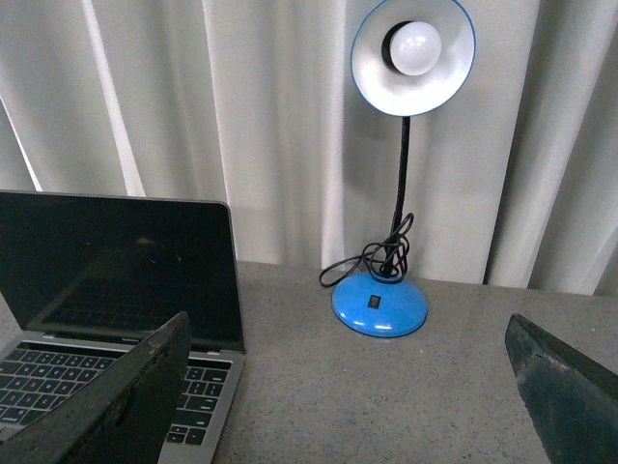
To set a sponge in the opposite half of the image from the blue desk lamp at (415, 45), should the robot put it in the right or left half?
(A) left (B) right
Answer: (A) left
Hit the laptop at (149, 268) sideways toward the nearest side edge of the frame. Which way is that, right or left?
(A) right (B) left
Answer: (B) left
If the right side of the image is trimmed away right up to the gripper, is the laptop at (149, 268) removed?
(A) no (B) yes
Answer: (A) no
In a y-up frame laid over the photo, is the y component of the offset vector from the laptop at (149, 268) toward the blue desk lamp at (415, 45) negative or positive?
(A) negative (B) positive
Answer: (B) positive
